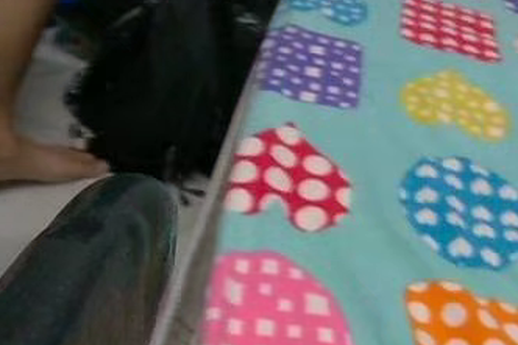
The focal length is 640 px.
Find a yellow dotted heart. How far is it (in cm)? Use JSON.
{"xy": [443, 99], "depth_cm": 70.5}
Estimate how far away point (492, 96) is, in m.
0.734
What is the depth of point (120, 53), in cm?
97.9
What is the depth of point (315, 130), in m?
0.613
